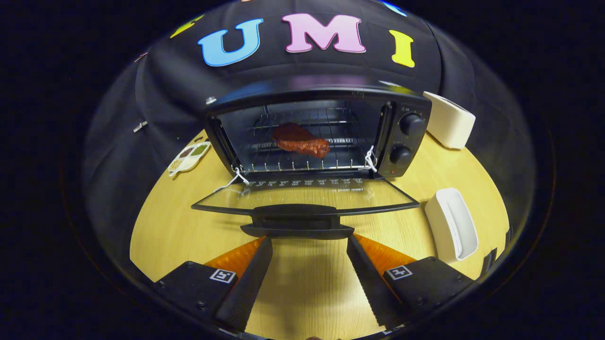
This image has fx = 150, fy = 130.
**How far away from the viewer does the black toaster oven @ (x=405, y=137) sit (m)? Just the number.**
0.187

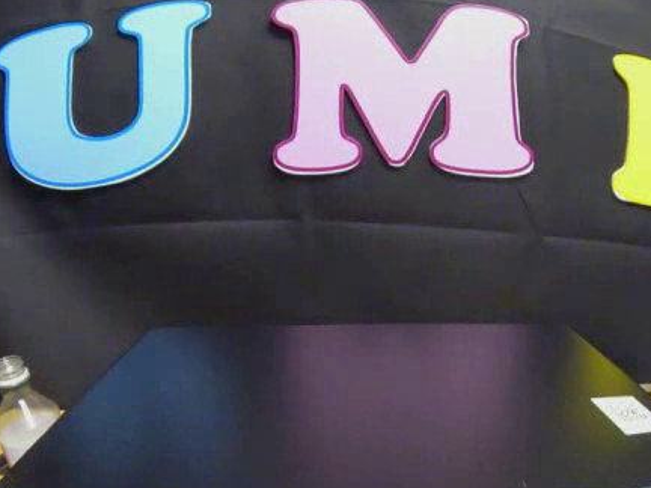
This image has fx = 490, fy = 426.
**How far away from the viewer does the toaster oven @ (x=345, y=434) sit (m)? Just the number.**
0.190

